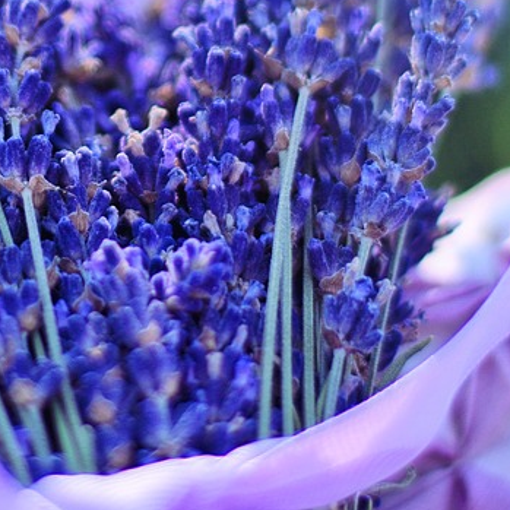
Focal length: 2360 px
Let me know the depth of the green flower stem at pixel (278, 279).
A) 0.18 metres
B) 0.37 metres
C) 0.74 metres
B) 0.37 metres
